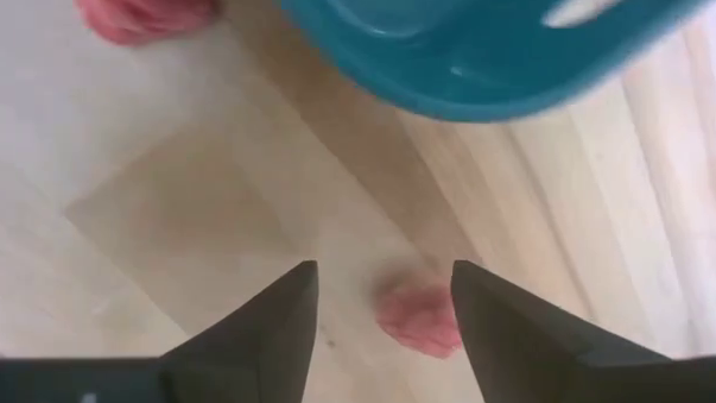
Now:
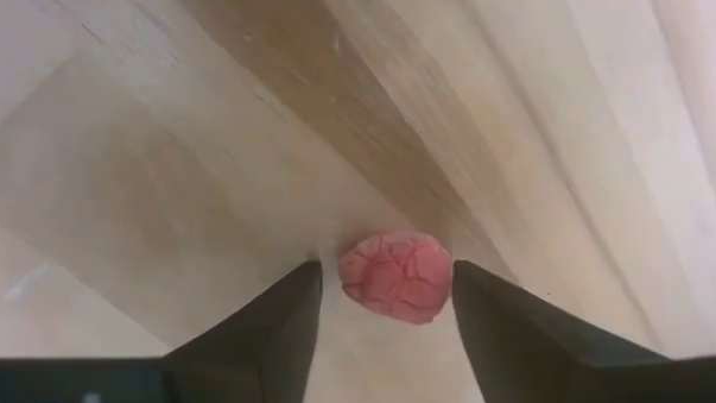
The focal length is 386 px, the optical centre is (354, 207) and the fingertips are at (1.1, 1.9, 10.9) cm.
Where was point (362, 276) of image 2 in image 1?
[399, 317]
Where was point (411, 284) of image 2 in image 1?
[439, 327]
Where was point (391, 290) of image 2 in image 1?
[422, 330]
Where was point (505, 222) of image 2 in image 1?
[508, 273]
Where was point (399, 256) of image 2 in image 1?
[430, 303]
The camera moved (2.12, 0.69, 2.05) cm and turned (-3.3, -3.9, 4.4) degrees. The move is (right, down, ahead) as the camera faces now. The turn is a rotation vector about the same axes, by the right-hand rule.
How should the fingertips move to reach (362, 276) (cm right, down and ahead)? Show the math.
Same point in image 1: (399, 317)
Lens distortion: small
With the camera's turn undone = (399, 317) rotated by (3.3, 3.9, -4.4) degrees = (432, 290)
Disparity in x = 432 - 362 = 70 px
Pixels from centre = 432 - 354 = 78 px
Depth = (focal length * move right - pixels from centre * move ahead) / disparity = (386 * 2.12 - 78 * 2.05) / 70 = (818.32 - 159.9) / 70 = 658.42 / 70 = 9.4 cm
Right of the camera = (x - centre x) * depth / focal length = (362 - 354) * 9.4 / 386 = 0.2 cm
Down from the camera = (y - centre y) * depth / focal length = (276 - 207) * 9.4 / 386 = 1.7 cm
From the fingertips = (right, down, depth) - fingertips = (0.2, 1.7, 9.4) - (1.1, 1.9, 10.9) = (-0.9, -0.2, -1.5) cm
If I closed now, would that point be between the fingertips? yes
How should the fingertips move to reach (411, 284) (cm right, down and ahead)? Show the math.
Same point in image 1: (439, 327)
Lens distortion: small
With the camera's turn undone = (439, 327) rotated by (3.3, 3.9, -4.4) degrees = (474, 297)
Disparity in x = 474 - 411 = 63 px
Pixels from centre = 474 - 354 = 120 px
Depth = (focal length * move right - pixels from centre * move ahead) / disparity = (386 * 2.12 - 120 * 2.05) / 63 = (818.32 - 246) / 63 = 572.32 / 63 = 9.1 cm
Right of the camera = (x - centre x) * depth / focal length = (411 - 354) * 9.1 / 386 = 1.3 cm
Down from the camera = (y - centre y) * depth / focal length = (284 - 207) * 9.1 / 386 = 1.8 cm
From the fingertips = (right, down, depth) - fingertips = (1.3, 1.8, 9.1) - (1.1, 1.9, 10.9) = (0.2, -0.1, -1.8) cm
If I closed now, would that point be between the fingertips? yes
